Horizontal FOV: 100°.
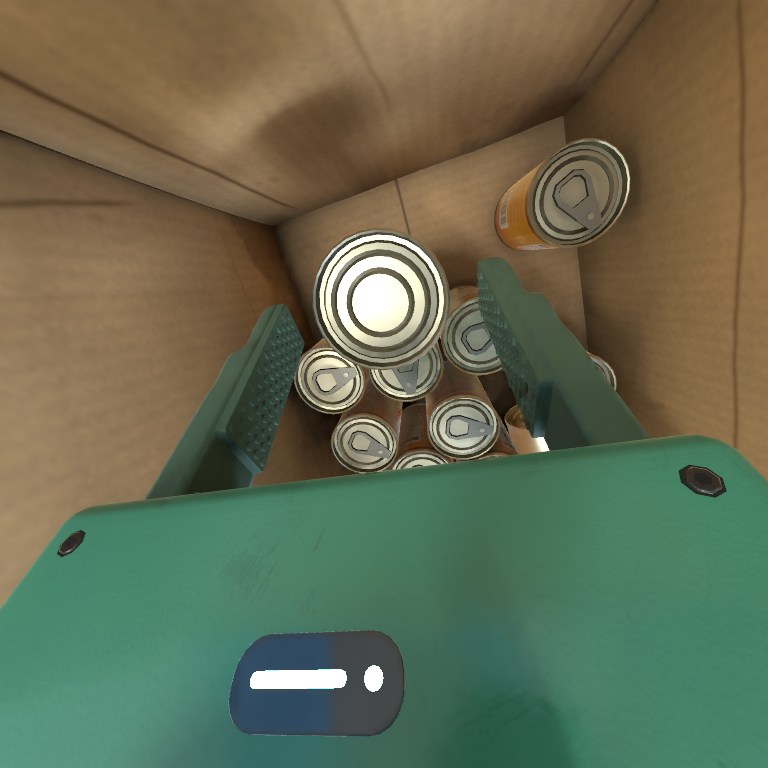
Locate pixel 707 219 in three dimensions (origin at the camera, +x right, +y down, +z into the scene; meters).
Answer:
(0.142, -0.072, 0.141)

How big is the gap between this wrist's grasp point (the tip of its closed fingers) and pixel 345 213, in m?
0.171

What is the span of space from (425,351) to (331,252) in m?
0.051

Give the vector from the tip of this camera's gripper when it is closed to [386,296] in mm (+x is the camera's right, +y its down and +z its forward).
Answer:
(1, 3, -18)

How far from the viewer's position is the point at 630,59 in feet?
0.518

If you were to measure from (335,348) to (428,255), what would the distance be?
5.0 centimetres

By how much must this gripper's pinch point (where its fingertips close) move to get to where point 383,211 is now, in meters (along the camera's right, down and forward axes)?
(0.000, -0.107, 0.126)

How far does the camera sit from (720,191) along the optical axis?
132 millimetres

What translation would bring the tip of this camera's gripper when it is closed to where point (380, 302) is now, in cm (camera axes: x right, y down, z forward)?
(-0.1, 0.5, -1.7)

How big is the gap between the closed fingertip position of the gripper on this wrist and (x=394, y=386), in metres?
0.098

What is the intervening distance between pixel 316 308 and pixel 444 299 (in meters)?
0.050

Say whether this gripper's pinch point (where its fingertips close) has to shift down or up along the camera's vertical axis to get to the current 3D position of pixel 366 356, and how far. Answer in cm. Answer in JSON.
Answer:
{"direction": "down", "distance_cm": 2.5}

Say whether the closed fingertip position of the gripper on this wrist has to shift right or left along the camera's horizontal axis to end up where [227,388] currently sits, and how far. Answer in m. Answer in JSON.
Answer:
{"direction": "left", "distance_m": 0.048}

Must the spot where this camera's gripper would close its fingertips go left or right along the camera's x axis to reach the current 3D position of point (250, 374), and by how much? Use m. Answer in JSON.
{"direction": "left", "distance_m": 0.042}

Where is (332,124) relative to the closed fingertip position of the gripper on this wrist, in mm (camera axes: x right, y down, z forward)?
(-24, -87, 11)

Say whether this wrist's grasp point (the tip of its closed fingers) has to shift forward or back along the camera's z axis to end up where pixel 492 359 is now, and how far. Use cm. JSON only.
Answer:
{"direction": "forward", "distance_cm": 7.7}

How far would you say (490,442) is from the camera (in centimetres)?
24.1

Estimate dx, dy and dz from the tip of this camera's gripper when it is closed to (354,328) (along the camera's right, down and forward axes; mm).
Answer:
(-11, 14, -12)

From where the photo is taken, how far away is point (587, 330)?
284 millimetres

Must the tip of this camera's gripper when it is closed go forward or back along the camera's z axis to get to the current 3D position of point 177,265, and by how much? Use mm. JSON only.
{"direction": "forward", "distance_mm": 23}
